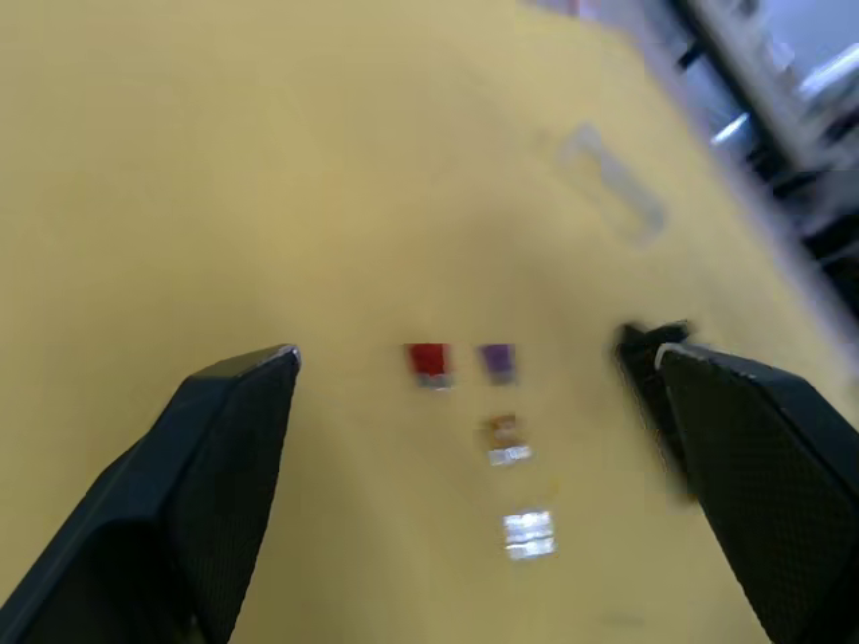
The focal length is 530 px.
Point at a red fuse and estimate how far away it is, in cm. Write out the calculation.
Location: (427, 356)
Endpoints: (427, 344), (430, 387)
Size in pixels = √((430 - 427)² + (387 - 344)²) = 43 px
True size ≈ 1.7 cm
Distance = focal length × true size / size in pixels = 530 × 1.7 / 43 = 21.0 cm
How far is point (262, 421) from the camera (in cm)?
8.0
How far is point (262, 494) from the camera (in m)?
0.080
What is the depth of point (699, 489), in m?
0.088
